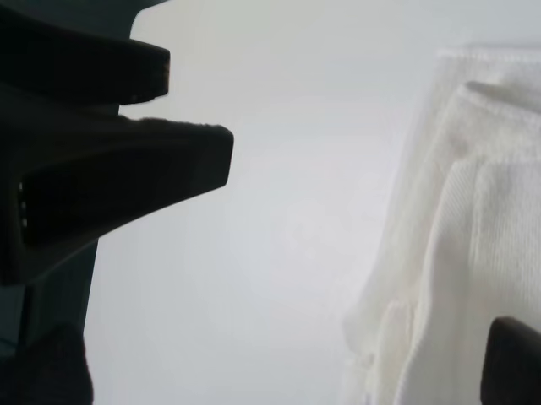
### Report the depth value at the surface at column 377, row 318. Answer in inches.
11.6 in

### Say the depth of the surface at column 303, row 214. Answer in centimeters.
35.0 cm

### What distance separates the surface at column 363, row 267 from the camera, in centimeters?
30.5 cm

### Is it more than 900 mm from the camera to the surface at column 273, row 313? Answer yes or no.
No

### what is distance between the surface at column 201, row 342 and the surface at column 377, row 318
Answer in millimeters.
201 mm

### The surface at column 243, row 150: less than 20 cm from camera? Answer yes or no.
No

